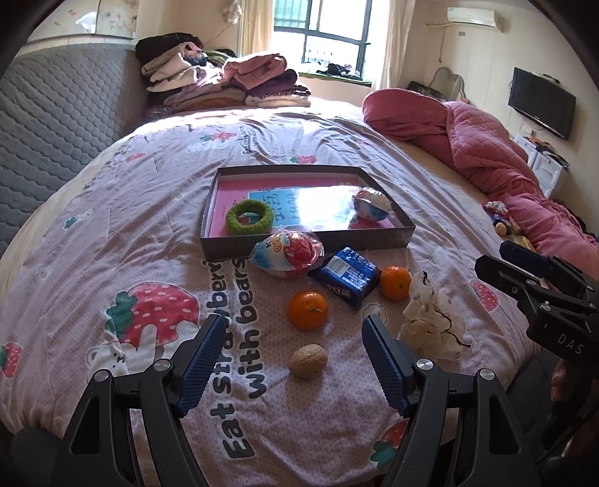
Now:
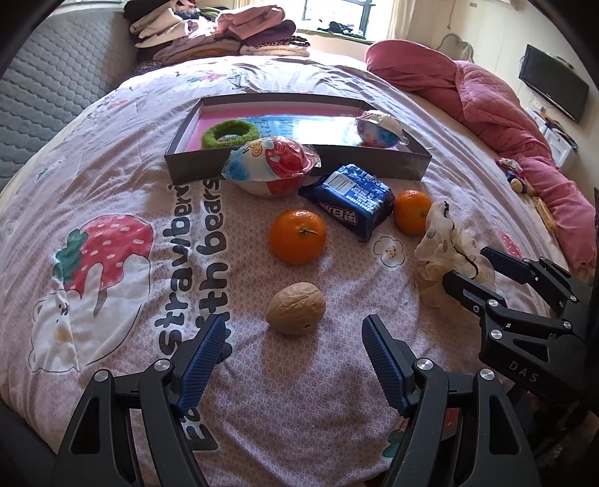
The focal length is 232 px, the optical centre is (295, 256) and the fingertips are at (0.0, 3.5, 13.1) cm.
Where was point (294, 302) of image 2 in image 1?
[307, 358]
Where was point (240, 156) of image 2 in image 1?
[264, 249]
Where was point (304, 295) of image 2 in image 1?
[314, 353]
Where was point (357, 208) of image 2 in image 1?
[350, 287]
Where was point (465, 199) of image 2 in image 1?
[445, 259]
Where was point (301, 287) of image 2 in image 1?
[312, 348]
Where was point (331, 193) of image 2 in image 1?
[331, 276]
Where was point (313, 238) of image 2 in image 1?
[318, 313]
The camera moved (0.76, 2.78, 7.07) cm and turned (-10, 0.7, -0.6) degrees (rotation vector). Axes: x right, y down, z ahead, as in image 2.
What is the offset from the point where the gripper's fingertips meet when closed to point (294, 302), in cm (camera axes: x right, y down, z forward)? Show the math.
Same point in image 1: (307, 358)
Lens distortion: too large to triangulate
Depth by eye ≈ 12.1 cm
Right of the camera = (x - centre x) * depth / focal length = (294 - 295) * 12.1 / 232 = -0.1 cm
Down from the camera = (y - centre y) * depth / focal length = (302 - 256) * 12.1 / 232 = 2.4 cm
From the fingertips = (right, down, depth) - fingertips = (-0.1, 2.4, 12.1) - (0.0, 3.5, 13.1) = (-0.1, -1.1, -1.0) cm
Between the fingers? maybe
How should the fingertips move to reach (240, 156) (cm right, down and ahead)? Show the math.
Same point in image 1: (264, 249)
Lens distortion: too large to triangulate
Depth by eye ≈ 16.2 cm
Right of the camera ≈ -4.2 cm
Down from the camera ≈ -7.7 cm
From the fingertips = (right, down, depth) - fingertips = (-4.2, -7.7, 16.2) - (0.0, 3.5, 13.1) = (-4.2, -11.2, 3.1) cm
Between the fingers? no
